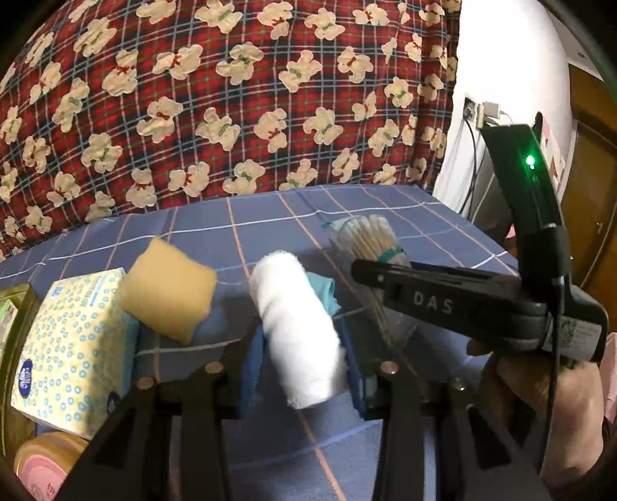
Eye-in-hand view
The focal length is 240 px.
Q: Straight-line distance, the blue checked bed cover at (405, 216) to the spot at pixel (241, 272)? Use a full sentence.
A: The straight-line distance between the blue checked bed cover at (405, 216) and the spot at pixel (241, 272) is 288 mm.
Q: Locate the rolled white cloth with one point.
A: (301, 332)
Q: So how far is the spot at pixel (267, 431) from the spot at pixel (397, 277)? Use a full sentence.
A: The 3D distance between the spot at pixel (267, 431) and the spot at pixel (397, 277) comes to 115 mm.
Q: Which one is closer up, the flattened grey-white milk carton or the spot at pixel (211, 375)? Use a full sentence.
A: The camera can't see the flattened grey-white milk carton from here.
